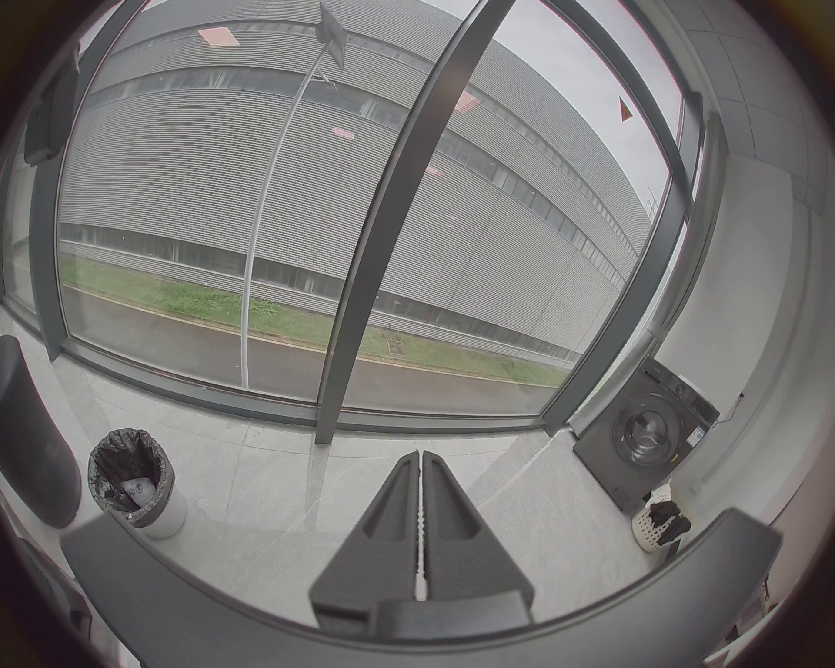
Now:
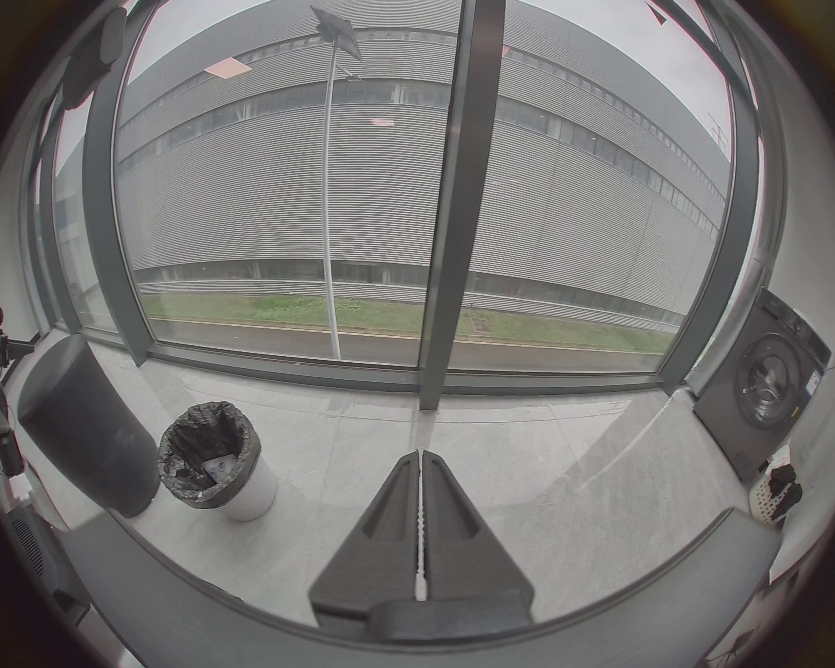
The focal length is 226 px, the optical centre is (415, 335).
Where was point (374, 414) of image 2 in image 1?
[273, 445]
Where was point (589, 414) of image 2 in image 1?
[469, 452]
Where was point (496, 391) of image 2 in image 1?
[387, 429]
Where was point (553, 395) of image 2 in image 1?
[439, 434]
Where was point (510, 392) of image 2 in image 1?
[399, 431]
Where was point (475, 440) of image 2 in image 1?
[363, 473]
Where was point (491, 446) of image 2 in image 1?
[376, 479]
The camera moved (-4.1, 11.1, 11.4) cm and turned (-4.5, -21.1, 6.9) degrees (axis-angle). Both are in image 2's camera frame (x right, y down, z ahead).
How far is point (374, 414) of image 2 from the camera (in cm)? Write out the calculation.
In image 1: (273, 445)
Lens distortion: too large to triangulate
Estimated depth ≈ 71.8 cm
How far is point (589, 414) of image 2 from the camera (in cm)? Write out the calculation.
In image 1: (469, 452)
Lens distortion: too large to triangulate
Estimated depth ≈ 77.0 cm
